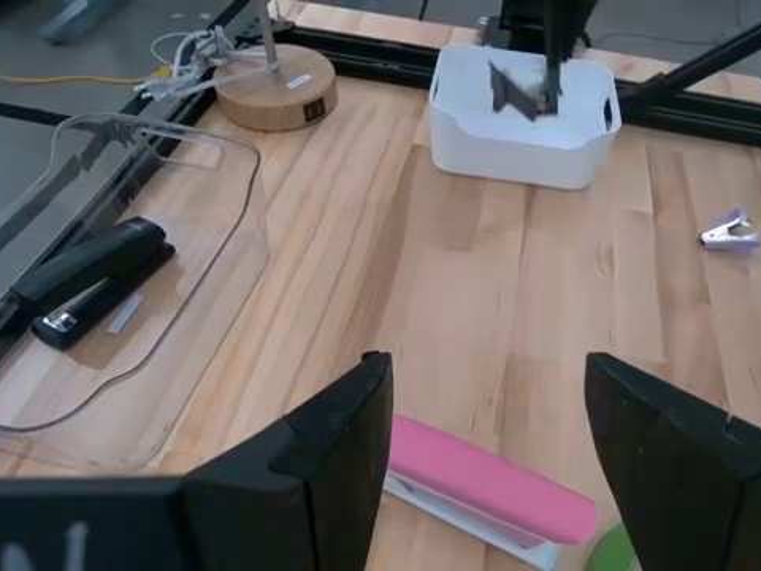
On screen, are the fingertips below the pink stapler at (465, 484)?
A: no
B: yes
A
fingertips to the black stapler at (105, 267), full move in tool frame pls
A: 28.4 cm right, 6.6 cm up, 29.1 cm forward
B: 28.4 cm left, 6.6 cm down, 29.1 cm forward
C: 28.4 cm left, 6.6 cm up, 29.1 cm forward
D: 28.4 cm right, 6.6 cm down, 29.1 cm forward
B
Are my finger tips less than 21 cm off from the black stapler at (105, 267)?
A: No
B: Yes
A
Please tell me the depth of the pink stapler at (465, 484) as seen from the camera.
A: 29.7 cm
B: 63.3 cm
A
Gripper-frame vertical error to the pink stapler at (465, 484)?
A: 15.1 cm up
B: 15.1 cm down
B
